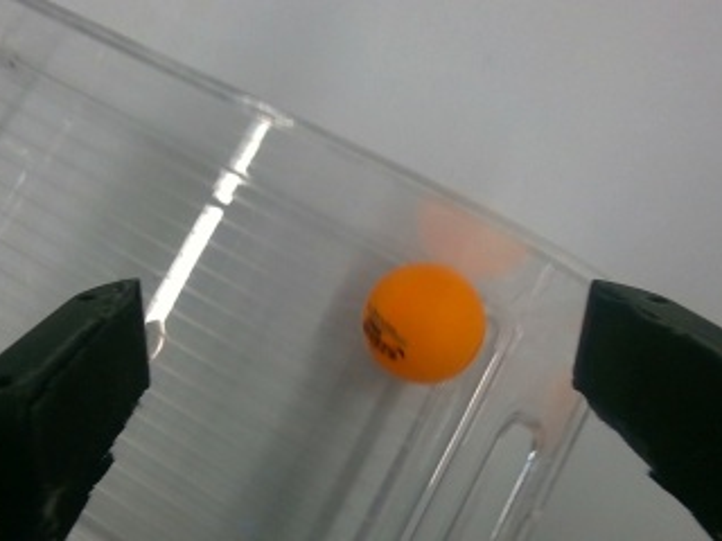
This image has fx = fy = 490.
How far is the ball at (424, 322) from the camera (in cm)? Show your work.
Actual size: about 3.9 cm
Opposite edges: (424, 262), (424, 384)
Size in pixels = 384 - 262 = 122 px
Depth = focal length * actual size / size in pixels = 490 * 3.9 / 122 = 15.7 cm
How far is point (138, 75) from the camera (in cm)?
21.3
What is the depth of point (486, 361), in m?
0.189
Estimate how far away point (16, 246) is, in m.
0.207
